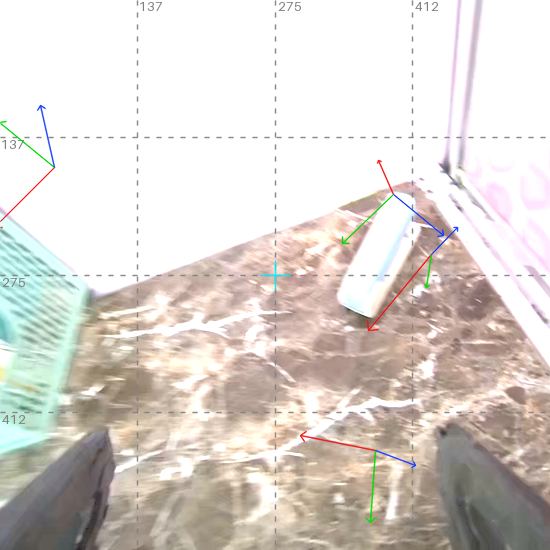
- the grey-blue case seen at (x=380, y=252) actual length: 15.1 centimetres
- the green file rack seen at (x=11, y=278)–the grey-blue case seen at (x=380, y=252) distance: 51.7 centimetres
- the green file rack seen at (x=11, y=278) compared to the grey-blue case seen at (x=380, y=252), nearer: the grey-blue case
